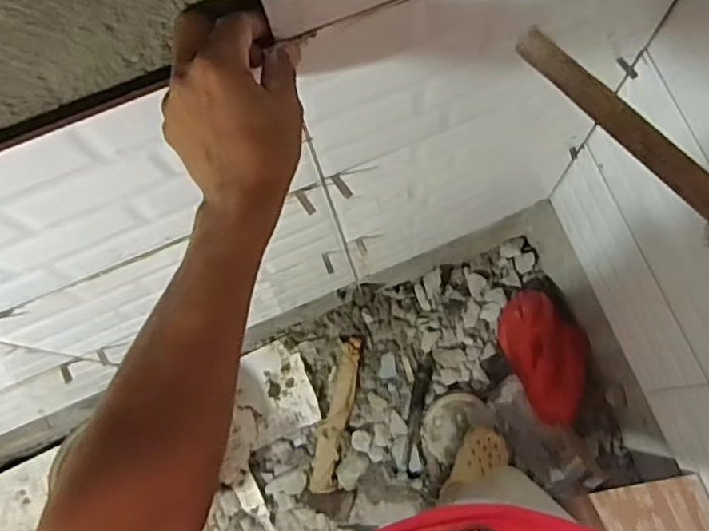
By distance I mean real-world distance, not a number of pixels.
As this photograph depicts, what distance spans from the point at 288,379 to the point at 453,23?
40.41 inches

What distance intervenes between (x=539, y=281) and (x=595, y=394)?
11.64 inches

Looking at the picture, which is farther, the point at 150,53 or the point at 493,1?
the point at 493,1

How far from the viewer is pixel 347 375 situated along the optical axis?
141.1 centimetres

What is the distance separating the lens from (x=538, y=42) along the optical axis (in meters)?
0.487

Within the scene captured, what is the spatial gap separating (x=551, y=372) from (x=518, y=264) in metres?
0.312

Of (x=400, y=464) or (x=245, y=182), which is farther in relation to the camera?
(x=400, y=464)

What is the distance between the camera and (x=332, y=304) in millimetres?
1407

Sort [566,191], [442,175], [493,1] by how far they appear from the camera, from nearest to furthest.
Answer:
[493,1], [442,175], [566,191]

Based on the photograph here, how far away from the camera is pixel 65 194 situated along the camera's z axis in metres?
0.531

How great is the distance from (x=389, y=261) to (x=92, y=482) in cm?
84.5

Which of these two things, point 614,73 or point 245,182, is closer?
point 245,182

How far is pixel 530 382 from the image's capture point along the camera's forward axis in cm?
130.4

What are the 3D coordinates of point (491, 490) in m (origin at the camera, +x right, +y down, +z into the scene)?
(0.191, 0.311, 0.845)

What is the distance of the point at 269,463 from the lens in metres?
1.391

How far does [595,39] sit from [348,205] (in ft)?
1.165

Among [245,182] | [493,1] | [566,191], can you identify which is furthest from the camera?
[566,191]

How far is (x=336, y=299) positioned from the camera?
1.399 metres

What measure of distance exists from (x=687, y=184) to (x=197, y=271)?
32.7 centimetres

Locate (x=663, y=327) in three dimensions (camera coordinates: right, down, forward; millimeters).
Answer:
(488, 98, 937)

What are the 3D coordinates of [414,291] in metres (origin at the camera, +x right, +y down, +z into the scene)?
(0.146, 0.061, 1.467)

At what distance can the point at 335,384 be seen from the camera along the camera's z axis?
1.410 meters

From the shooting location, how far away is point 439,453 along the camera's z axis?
4.550 ft
